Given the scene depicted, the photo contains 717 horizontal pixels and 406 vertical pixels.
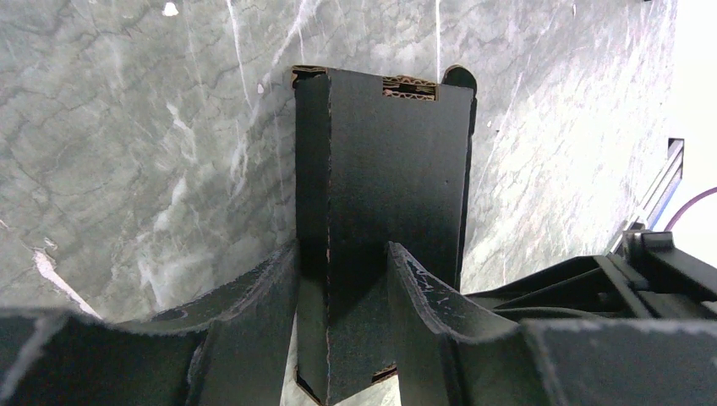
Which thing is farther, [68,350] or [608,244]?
[608,244]

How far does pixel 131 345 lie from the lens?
41 mm

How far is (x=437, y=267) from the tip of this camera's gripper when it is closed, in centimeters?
5.4

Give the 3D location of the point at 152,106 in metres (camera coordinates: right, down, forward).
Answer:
(-0.064, -0.031, 0.112)

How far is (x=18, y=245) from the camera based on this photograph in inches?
3.89

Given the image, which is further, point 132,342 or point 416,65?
point 416,65

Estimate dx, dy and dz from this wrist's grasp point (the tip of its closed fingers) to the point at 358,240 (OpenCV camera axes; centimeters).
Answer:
(0.6, -0.3, -0.4)

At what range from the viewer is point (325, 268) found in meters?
0.141

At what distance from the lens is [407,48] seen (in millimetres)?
173

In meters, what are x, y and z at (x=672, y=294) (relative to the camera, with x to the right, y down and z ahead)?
(0.108, 0.031, 0.124)

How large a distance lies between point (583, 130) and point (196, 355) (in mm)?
353

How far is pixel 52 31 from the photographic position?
9.5 centimetres

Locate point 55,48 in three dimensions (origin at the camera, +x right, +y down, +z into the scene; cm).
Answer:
(-8.1, -4.2, 9.6)

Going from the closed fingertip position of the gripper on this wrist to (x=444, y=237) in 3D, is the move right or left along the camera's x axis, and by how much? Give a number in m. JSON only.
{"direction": "right", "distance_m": 0.048}

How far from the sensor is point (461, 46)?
196mm

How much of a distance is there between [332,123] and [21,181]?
91 mm

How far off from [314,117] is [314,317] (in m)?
0.080

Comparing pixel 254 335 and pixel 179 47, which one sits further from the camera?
pixel 179 47

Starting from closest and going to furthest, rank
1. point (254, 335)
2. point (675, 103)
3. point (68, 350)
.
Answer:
point (68, 350) → point (254, 335) → point (675, 103)

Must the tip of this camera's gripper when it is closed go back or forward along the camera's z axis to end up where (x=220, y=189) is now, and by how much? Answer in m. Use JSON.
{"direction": "back", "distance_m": 0.019}

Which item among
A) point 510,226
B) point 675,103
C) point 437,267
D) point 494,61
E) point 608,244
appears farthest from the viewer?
point 675,103

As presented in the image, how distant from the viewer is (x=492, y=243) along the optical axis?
0.253 meters

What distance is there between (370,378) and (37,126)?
15.1 cm

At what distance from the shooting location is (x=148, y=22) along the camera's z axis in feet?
0.353

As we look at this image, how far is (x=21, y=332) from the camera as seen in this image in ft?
0.108

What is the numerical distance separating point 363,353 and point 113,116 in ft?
0.420

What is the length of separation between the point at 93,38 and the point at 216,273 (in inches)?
3.24
